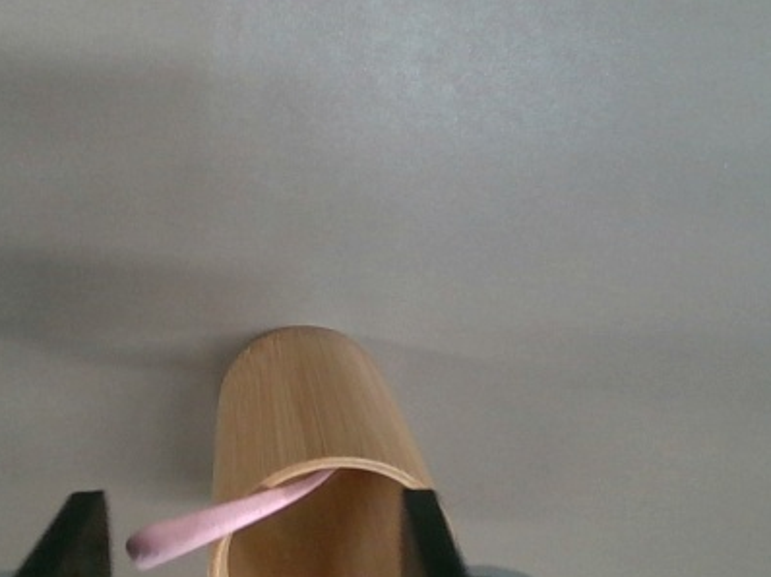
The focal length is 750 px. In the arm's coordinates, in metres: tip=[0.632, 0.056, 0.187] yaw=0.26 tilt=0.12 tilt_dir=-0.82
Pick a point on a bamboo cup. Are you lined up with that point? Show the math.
Bamboo cup: pixel (310, 527)
Going straight down, the gripper lands at: (252, 293)
Offset right in the picture ≈ 0.022 m
Offset up in the picture ≈ -0.092 m
Picture right, in the arm's axes = (cos(yaw), sin(yaw)) = (cos(0.26), sin(0.26)) = (0.966, 0.257)
Picture up, in the arm's axes = (-sin(yaw), cos(yaw)) = (-0.257, 0.966)
Move = offset right × picture right + offset up × picture up = 0.022 × (0.966, 0.257) + (-0.092) × (-0.257, 0.966) = (0.045, -0.083) m
Target = tip + move = (0.632, 0.056) + (0.045, -0.083) = (0.677, -0.027) m
Length of the move = √(0.045² + (-0.083)²) = 0.094 m
Lined up (within 0.02 m)? 0.094 ≥ 0.02, so no
